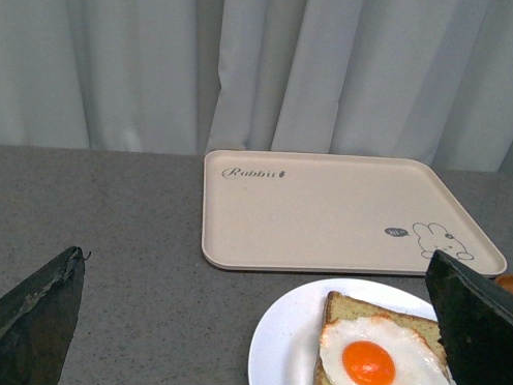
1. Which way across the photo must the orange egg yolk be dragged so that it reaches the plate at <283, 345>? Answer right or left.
Left.
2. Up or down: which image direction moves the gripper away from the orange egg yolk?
Up.
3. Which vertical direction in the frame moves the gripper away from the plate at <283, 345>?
Up.
